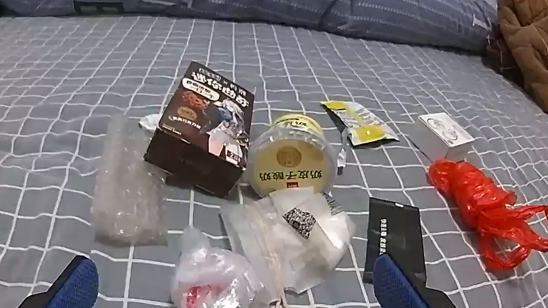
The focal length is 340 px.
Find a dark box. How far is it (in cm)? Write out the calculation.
Pixel: (204, 130)
Edges: (164, 108), (247, 152)
Span in pixels = sqrt((247 - 164)^2 + (152 - 108)^2) = 94 px
Physical span: about 9.1 cm
Depth = focal length * physical span / span in pixels = 340 * 9.1 / 94 = 32.9 cm
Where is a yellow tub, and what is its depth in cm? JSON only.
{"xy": [293, 158], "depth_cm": 31.6}
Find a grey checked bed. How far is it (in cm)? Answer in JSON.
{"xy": [16, 191], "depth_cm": 31.4}
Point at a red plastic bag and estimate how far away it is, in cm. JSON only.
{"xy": [487, 213], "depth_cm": 28.9}
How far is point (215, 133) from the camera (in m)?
0.33
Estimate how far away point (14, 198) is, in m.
0.31
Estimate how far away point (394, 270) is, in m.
0.09
